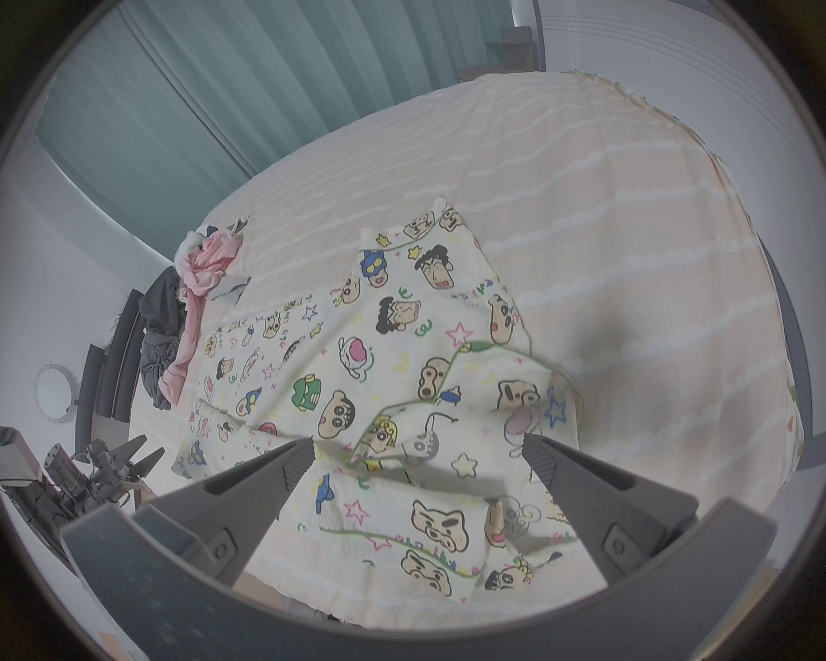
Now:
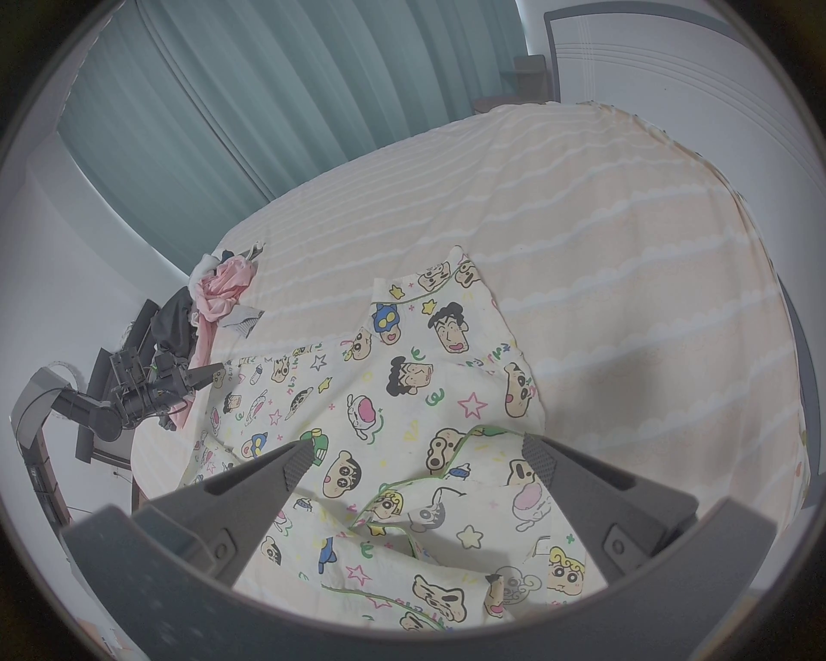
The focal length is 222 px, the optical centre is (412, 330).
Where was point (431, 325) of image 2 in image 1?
[418, 267]
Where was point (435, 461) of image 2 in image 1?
[426, 391]
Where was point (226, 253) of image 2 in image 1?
[210, 229]
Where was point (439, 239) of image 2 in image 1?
[423, 194]
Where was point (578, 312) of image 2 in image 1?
[556, 250]
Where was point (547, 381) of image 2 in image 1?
[529, 312]
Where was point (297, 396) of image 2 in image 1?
[289, 347]
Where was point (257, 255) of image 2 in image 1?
[243, 228]
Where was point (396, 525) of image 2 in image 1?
[392, 458]
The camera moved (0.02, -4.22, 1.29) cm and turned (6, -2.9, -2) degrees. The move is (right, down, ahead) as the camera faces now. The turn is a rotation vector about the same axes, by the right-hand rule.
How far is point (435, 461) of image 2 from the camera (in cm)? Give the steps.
In image 1: (426, 391)
Lens distortion: too large to triangulate
Estimated depth ≈ 18.5 cm
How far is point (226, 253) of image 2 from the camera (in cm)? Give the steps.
In image 1: (210, 229)
Lens distortion: too large to triangulate
Estimated depth ≈ 59.1 cm
